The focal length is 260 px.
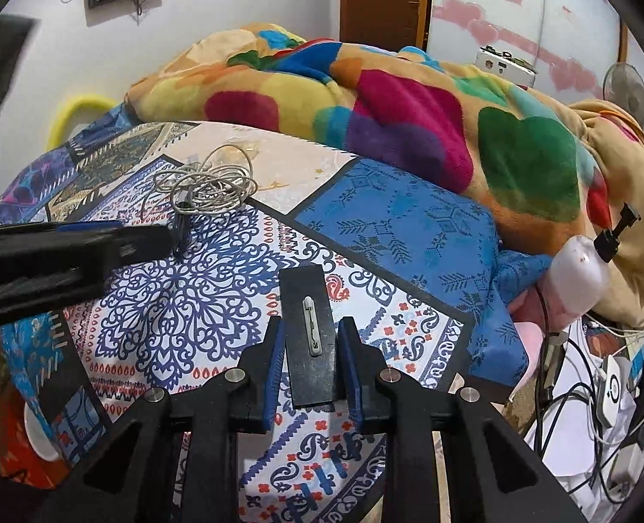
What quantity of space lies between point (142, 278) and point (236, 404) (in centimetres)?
12.6

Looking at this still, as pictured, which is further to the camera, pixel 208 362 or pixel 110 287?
pixel 110 287

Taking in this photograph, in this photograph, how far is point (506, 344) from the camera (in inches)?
5.38

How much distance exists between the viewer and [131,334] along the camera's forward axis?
0.120 meters

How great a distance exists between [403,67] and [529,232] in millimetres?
252

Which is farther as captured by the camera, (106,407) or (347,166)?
(347,166)

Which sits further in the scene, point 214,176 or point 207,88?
point 207,88

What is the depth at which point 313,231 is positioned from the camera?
169 mm

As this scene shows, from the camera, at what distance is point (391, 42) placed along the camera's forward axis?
1.739 meters

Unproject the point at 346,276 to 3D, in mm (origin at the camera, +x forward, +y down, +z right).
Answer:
(149, 8, 14)

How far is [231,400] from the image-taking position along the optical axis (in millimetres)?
67

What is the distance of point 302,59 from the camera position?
13.73 inches

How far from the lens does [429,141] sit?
0.232 meters

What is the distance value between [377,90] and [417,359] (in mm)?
290

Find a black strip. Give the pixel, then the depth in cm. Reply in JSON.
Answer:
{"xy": [309, 332], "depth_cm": 12.5}

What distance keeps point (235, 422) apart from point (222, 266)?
10.7 centimetres

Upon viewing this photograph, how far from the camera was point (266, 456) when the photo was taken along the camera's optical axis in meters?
0.090

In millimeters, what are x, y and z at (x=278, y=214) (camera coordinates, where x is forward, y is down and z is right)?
(179, -33, -30)
